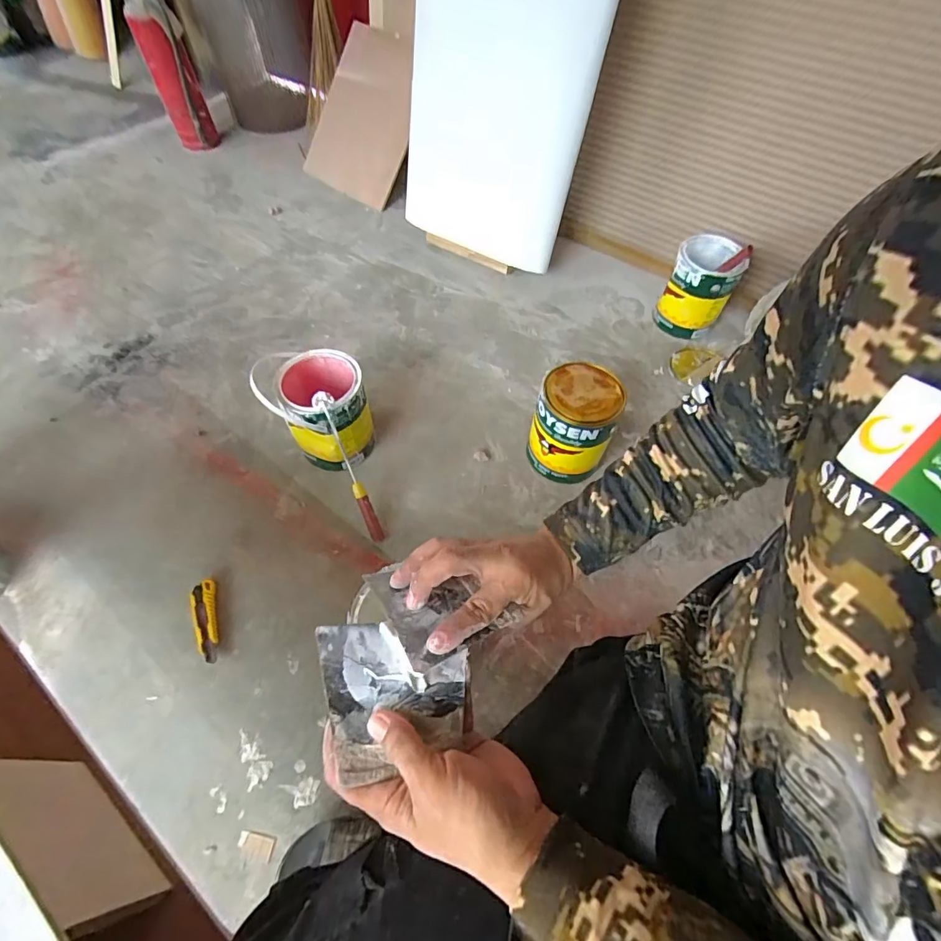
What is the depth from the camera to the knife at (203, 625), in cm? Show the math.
Edge pixels: (203, 579), (208, 663)
Actual size parallel to the image plane ≈ 15.1 cm
Size in pixels = √((208 − 203)² + (663 − 579)²) = 84 px
Focal length ≈ 480 px
Distance from the camera = focal length × actual size / size in pixels = 480 × 15.1 / 84 = 86.3 cm
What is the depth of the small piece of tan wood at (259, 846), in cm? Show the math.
Edge pixels: (238, 839), (274, 850)
Actual size parallel to the image plane ≈ 5.4 cm
Size in pixels = √((274 − 238)² + (850 − 839)²) = 38 px
Distance from the camera = focal length × actual size / size in pixels = 480 × 5.4 / 38 = 68.2 cm
